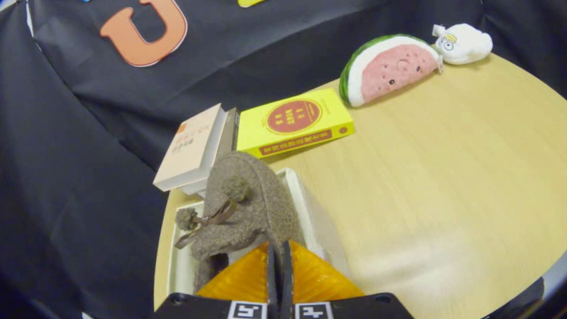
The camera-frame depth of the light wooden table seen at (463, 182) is 286 millimetres.
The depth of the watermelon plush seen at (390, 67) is 473 millimetres.
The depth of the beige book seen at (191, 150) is 508 millimetres.
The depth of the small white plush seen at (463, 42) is 424 millimetres.
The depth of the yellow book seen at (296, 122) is 512 millimetres.
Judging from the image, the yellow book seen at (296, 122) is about 267 millimetres long.
